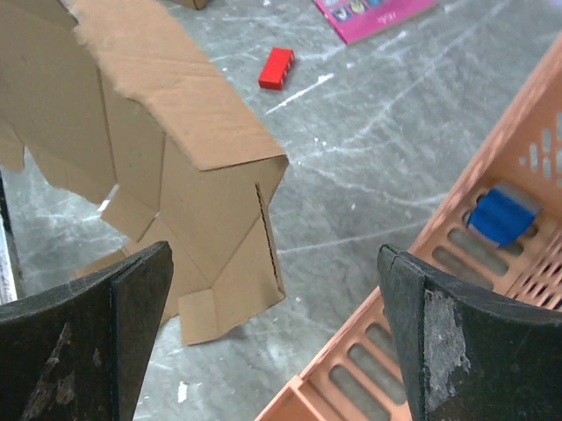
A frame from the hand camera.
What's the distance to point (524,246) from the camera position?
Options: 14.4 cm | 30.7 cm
30.7 cm
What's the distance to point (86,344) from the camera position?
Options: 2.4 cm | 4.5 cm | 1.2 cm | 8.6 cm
8.6 cm
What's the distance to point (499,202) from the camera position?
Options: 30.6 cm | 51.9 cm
30.6 cm
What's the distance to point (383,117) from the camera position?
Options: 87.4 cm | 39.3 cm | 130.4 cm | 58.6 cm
39.3 cm
